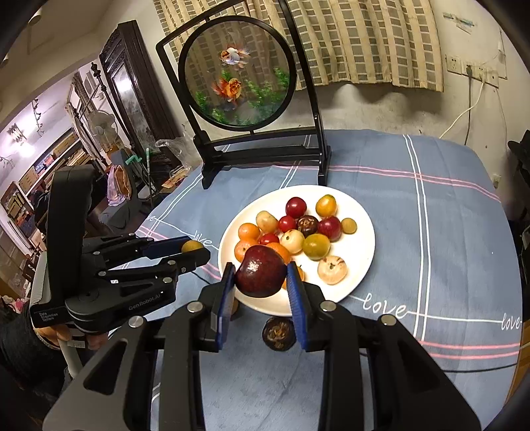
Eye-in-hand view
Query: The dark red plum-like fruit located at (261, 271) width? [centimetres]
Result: 2.7 cm
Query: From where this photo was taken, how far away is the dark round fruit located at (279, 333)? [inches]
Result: 8.9 in
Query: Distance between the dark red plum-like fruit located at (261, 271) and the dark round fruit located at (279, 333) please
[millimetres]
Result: 168 mm
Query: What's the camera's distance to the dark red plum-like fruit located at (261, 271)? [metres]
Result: 0.108 m
